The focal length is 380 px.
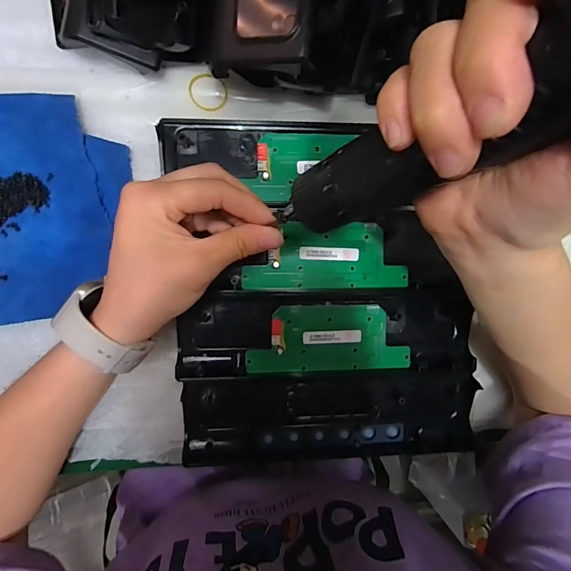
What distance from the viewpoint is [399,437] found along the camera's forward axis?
32.9 cm

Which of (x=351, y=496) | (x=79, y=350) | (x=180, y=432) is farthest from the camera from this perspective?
(x=180, y=432)

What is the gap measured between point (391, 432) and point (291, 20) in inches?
12.35

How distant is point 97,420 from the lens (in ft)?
0.987

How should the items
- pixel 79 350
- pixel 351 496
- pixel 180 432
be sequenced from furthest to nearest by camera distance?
pixel 180 432, pixel 351 496, pixel 79 350

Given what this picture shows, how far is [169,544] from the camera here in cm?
27.0

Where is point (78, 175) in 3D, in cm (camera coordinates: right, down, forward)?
(-15.8, -8.4, 28.6)

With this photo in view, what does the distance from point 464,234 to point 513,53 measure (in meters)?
0.072

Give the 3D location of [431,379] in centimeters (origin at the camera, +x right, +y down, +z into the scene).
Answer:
(12.8, 8.3, 33.1)

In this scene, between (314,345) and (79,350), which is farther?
(314,345)

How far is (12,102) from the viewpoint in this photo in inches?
10.81

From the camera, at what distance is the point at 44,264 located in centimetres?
29.0

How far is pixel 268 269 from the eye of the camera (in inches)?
11.93

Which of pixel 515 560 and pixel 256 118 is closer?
pixel 515 560

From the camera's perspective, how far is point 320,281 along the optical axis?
311 mm

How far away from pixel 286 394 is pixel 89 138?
256 millimetres

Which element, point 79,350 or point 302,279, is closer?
point 79,350

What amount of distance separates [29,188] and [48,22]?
0.413ft

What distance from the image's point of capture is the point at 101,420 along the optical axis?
0.302 meters

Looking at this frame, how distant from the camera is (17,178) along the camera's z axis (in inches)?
11.20

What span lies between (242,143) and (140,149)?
0.081 meters

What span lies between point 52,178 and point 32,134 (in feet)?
0.111

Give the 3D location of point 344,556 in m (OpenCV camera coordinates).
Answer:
(0.037, 0.173, 0.238)
